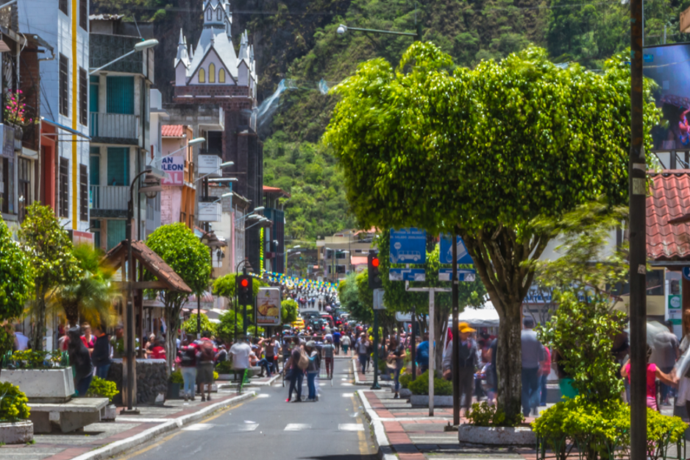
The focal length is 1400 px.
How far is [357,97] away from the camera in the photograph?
1818cm

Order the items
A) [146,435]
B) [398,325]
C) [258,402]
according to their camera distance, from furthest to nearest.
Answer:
1. [398,325]
2. [258,402]
3. [146,435]

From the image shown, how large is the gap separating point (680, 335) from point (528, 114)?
79.0 feet

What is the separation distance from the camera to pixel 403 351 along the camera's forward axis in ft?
162

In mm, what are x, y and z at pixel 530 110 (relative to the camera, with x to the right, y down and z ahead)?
(2328, -1500, 17647)

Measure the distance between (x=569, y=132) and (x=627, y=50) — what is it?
142cm

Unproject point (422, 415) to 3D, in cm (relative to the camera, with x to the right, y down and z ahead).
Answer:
(155, 370, 2816)

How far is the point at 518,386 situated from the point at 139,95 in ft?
136

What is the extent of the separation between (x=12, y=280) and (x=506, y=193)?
9977 millimetres

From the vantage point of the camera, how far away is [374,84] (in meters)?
18.2

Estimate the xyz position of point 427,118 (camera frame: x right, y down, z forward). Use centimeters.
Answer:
(103, -141, 1761)

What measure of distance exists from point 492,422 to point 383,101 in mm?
4480

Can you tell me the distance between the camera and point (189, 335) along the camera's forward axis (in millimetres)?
60029

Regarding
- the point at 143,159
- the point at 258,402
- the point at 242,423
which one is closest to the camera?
the point at 242,423

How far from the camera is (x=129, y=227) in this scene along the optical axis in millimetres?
30060

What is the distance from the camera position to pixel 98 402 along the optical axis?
23.5 metres

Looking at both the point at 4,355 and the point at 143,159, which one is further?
the point at 143,159

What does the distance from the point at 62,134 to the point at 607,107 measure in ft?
106

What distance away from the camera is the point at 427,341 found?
127 feet

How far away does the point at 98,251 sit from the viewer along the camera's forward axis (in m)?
36.0

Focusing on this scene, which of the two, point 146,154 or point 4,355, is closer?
point 4,355

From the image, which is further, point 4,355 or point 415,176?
point 4,355

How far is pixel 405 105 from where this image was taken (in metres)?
17.8
